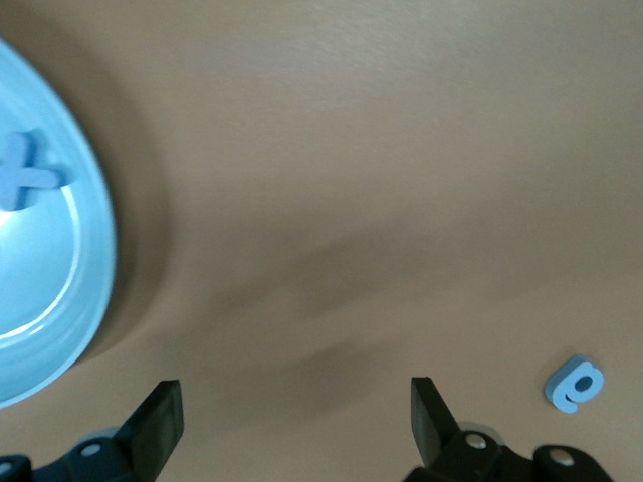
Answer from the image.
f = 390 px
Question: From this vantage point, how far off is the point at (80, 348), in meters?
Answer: 0.183 meters.

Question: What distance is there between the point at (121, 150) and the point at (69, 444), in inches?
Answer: About 6.9 inches, straight-line.

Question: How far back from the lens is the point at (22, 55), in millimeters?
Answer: Roughly 171 millimeters from the viewpoint.

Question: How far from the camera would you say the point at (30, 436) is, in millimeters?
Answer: Looks like 224 millimeters.

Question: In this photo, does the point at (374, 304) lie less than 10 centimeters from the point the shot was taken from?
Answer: No.

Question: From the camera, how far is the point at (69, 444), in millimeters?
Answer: Looks like 226 millimeters.

